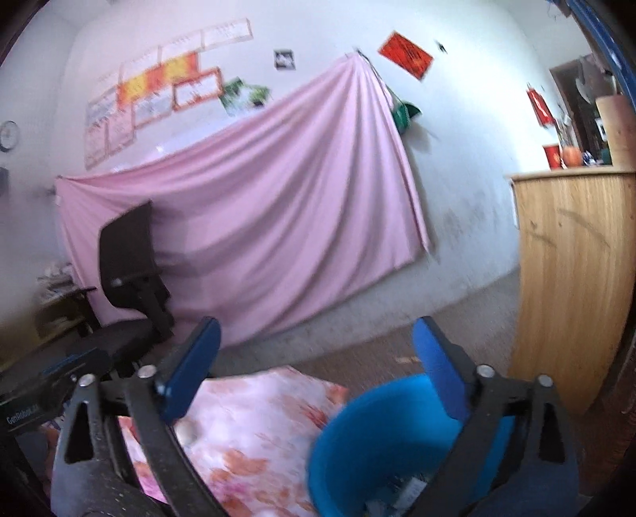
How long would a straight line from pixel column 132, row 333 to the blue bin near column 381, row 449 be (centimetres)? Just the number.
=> 81.1
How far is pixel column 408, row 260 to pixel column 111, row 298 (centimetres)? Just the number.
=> 146.9
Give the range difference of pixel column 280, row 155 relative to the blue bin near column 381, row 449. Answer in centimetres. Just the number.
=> 72.5
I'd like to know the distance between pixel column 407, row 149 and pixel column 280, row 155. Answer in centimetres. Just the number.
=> 65.9
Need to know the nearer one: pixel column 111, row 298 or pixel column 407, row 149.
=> pixel column 111, row 298
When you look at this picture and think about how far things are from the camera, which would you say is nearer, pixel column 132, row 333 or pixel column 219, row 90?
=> pixel column 132, row 333
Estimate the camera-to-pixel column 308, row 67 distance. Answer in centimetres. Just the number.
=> 101.0
